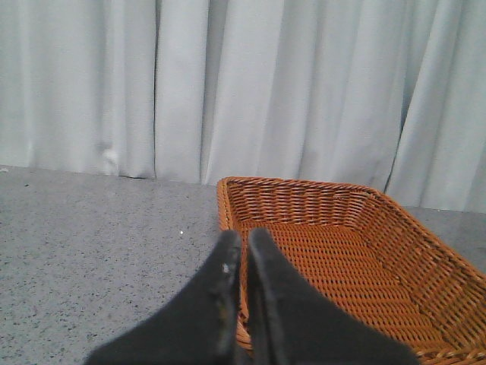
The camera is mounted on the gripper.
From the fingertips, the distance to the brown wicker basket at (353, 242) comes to 41cm.
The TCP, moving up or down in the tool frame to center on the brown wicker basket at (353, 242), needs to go 20cm down.
